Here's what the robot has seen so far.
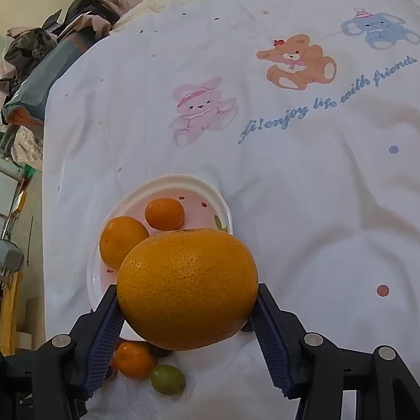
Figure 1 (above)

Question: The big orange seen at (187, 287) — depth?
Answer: 9.4 cm.

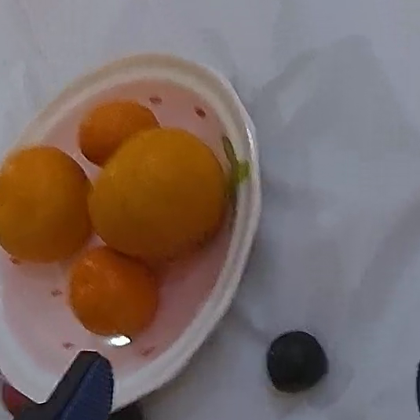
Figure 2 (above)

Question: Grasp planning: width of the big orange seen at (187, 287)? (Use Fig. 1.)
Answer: 5.8 cm.

